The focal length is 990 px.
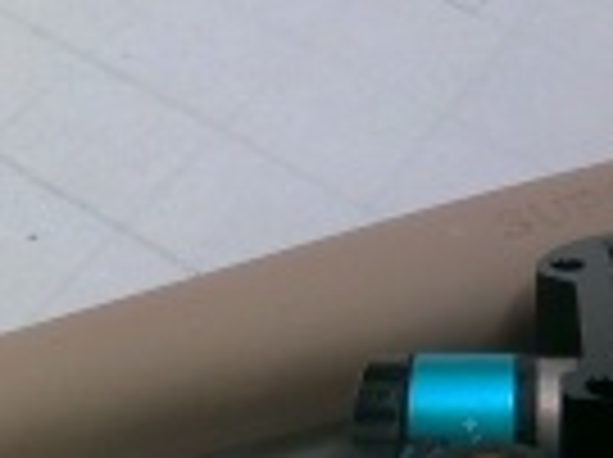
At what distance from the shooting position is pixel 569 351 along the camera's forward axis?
0.09 m

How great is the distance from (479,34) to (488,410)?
8.8 cm

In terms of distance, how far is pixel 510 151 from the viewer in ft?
0.45

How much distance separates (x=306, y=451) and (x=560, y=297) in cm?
3.2

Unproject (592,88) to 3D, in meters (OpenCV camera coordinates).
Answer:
(0.042, -0.021, 0.141)

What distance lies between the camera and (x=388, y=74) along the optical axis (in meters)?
0.15

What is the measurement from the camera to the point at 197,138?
14.2cm

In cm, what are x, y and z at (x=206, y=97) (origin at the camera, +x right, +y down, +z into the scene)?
(-1.3, -1.8, 14.6)

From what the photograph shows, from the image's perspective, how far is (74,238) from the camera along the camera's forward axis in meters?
0.13

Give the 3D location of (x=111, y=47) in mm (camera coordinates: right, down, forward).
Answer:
(-27, -26, 153)

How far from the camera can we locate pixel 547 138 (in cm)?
13.7

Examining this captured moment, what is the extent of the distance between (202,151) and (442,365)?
2.80 inches

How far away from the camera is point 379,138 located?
13.9cm

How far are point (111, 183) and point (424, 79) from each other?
1.79 inches

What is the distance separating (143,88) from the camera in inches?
5.81

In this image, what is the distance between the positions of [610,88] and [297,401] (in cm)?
7.6

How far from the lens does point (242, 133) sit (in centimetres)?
14.1

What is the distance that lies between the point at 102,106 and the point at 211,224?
0.085 ft
